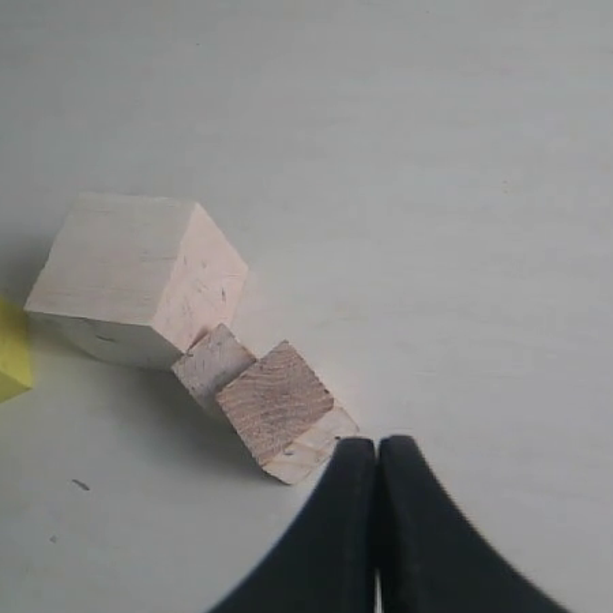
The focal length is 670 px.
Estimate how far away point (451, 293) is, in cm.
40.5
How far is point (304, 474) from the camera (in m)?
0.371
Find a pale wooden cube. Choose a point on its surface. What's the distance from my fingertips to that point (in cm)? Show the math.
Where the fingertips would meet: pixel (377, 489), depth ≈ 12.0 cm
Pale wooden cube: pixel (142, 275), depth ≈ 36.1 cm
Ahead = object depth - fingertip depth = 36.1 - 12.0 = 24.1 cm
Right of the fingertips ≈ -12.3 cm
Down from the fingertips ≈ -4.7 cm
Straight-line distance = √(ahead² + right² + down²) = √(24.1² + (-12.3)² + (-4.7)²) = 27.5 cm
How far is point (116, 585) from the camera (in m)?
0.372
